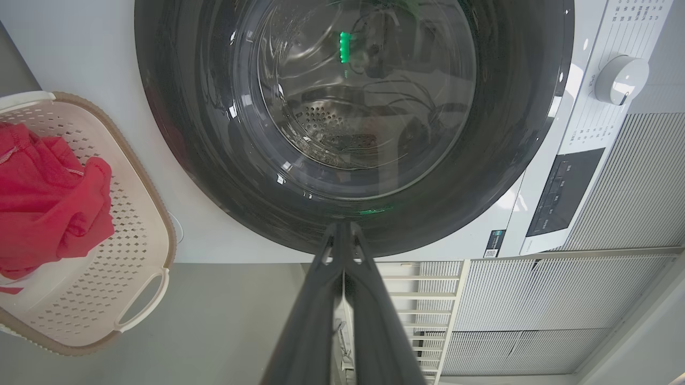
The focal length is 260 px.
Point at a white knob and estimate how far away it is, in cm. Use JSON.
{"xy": [621, 78], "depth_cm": 30.1}
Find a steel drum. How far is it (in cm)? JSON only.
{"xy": [332, 123], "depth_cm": 41.8}
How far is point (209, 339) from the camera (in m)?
0.764
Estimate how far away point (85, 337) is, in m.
0.314
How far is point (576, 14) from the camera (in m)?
0.290
